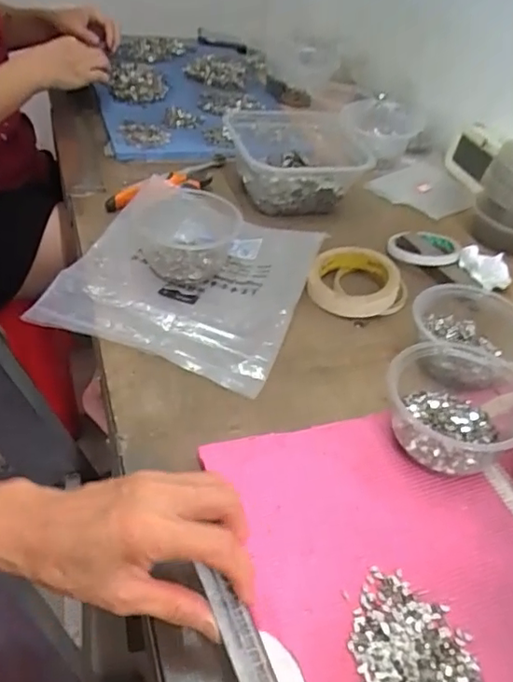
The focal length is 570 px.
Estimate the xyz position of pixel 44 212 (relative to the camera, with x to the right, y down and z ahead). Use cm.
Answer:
(-34.7, -21.0, 93.9)

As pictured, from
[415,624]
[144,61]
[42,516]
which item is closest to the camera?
[42,516]

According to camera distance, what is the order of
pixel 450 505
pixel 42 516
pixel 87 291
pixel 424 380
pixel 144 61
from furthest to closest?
pixel 144 61 → pixel 87 291 → pixel 424 380 → pixel 450 505 → pixel 42 516

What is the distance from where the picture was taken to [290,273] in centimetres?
61.2

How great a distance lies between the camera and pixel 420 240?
72.7cm

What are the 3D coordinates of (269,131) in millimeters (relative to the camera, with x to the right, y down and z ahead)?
(18, -302, 827)

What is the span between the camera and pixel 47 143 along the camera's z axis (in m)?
1.035

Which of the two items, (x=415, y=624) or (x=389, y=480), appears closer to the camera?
(x=415, y=624)

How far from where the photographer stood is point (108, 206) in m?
0.683

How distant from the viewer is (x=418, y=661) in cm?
34.6

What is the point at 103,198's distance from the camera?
2.350 feet

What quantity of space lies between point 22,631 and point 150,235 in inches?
18.89

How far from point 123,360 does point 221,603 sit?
250 mm

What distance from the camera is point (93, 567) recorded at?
0.305m

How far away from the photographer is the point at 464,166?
866 mm

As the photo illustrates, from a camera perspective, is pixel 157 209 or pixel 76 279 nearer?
pixel 76 279

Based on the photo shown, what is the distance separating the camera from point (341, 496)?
1.407 feet

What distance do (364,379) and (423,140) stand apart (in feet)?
1.790

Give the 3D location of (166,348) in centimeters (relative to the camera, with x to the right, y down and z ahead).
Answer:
(-8.4, 0.7, 53.6)

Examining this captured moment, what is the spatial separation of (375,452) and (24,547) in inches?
10.65

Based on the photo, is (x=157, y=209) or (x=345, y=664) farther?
(x=157, y=209)

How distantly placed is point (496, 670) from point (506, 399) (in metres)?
0.239

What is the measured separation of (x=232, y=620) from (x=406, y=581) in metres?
0.130
